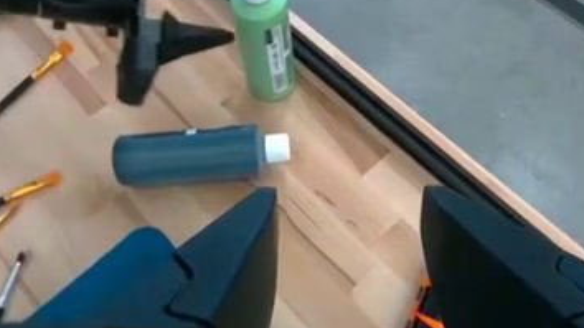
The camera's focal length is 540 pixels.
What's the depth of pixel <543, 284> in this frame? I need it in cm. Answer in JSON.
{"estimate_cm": 6.7}

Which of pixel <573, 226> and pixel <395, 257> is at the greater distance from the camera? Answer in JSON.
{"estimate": "pixel <573, 226>"}

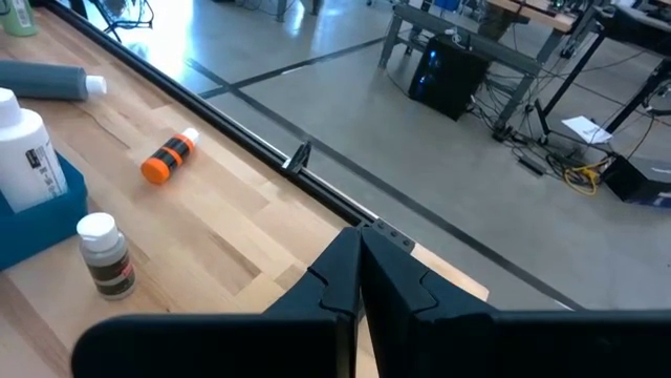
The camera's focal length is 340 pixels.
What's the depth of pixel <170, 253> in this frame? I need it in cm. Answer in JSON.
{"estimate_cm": 38.6}

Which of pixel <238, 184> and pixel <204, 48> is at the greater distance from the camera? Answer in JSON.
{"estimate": "pixel <204, 48>"}

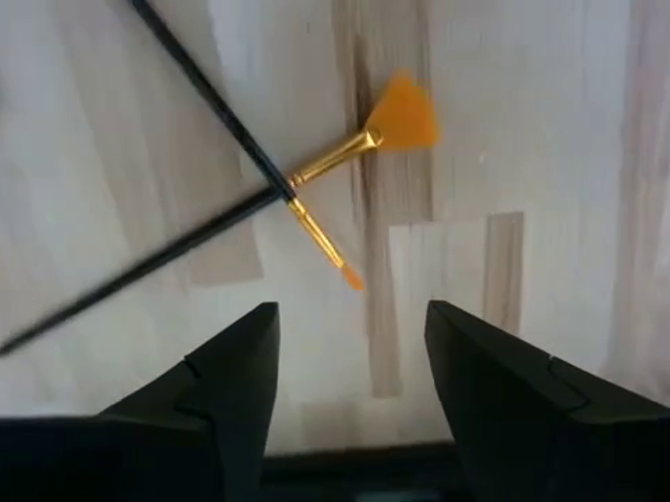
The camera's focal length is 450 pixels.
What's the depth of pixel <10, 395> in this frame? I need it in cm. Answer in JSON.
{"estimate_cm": 17.5}

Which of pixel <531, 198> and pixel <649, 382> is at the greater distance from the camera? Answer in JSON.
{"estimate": "pixel <649, 382>"}

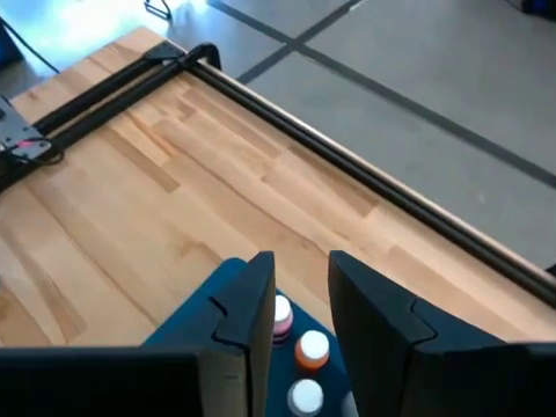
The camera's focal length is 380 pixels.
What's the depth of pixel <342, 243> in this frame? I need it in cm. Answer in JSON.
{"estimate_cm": 53.1}

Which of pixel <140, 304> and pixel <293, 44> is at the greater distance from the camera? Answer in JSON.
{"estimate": "pixel <293, 44>"}

